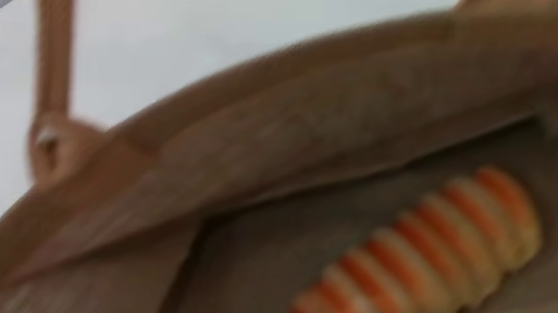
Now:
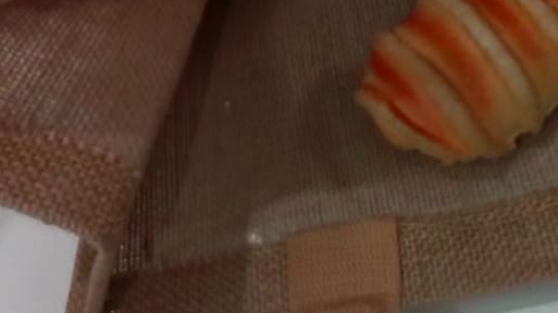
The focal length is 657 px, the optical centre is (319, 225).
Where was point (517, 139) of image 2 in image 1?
out of view
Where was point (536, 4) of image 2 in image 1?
[391, 283]
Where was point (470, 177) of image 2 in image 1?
out of view
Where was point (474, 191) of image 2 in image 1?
out of view
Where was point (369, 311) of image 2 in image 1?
out of view
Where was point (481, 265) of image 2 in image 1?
out of view
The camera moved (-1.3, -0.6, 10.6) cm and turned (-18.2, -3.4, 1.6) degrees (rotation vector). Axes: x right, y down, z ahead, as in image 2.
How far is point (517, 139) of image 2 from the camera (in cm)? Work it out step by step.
Same point in image 1: out of view, so can't triangulate
Depth by eye ≈ 22.7 cm
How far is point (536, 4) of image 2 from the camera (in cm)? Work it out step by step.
Same point in image 1: (391, 283)
Lens distortion: small
Without the rotation = (391, 283) rotated by (18.2, 3.4, -1.6) degrees = (432, 68)
Disparity in x = 432 - 536 = -104 px
Pixels from centre = 432 - 319 = 113 px
Depth = (focal length · move right - pixels from centre · move ahead) / disparity = (657 · (-1.3) - 113 · 10.6) / (-104) = (-854.1 - 1197.8) / (-104) = -2051.9 / (-104) = 19.7 cm
